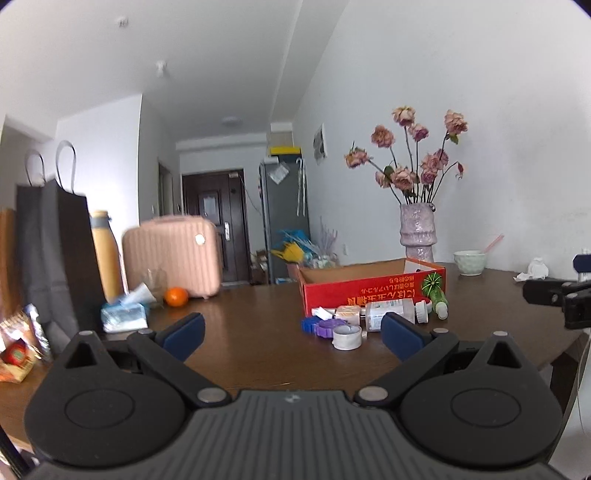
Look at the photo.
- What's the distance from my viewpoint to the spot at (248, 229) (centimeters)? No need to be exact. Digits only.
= 506
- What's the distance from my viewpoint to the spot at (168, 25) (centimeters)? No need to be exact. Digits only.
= 153
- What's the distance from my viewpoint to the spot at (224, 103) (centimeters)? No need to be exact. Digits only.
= 325
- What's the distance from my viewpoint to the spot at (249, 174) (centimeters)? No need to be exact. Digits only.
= 501
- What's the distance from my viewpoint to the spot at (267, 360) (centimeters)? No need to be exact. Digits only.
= 37
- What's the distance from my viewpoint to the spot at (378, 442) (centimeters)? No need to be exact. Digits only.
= 4
